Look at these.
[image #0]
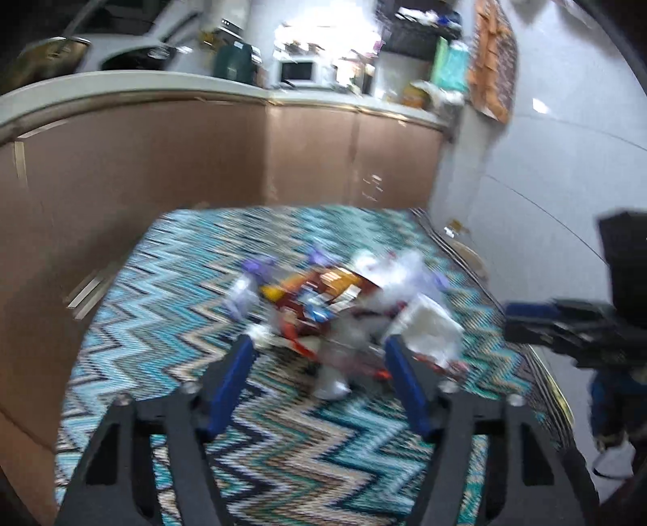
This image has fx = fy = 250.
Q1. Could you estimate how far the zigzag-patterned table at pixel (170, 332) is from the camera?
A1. About 22.9 cm.

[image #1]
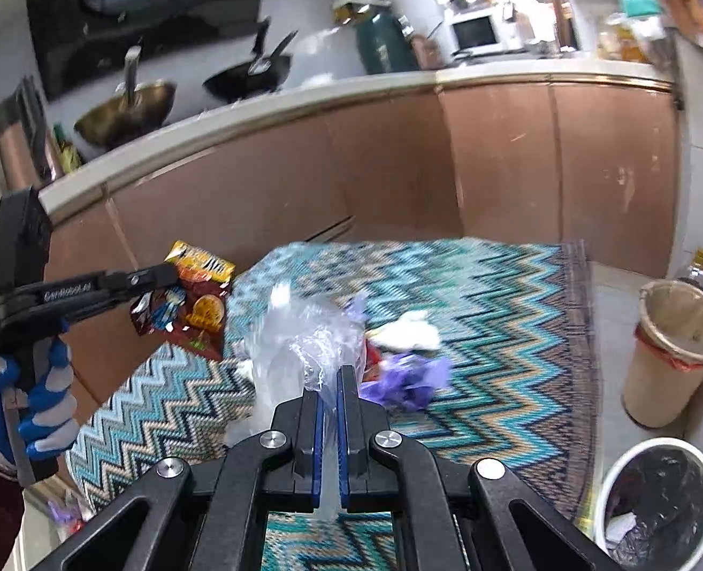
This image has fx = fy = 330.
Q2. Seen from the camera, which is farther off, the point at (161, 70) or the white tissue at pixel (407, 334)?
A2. It would be the point at (161, 70).

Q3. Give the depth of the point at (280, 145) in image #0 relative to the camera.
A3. Depth: 115.9 cm.

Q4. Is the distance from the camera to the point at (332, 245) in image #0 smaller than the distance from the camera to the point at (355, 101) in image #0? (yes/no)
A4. yes

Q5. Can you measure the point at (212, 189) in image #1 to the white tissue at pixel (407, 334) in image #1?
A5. Somewhere around 53.7 cm.

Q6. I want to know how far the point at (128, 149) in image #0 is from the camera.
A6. The depth is 34.9 cm.

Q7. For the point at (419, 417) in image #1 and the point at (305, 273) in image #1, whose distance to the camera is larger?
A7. The point at (305, 273) in image #1 is farther.

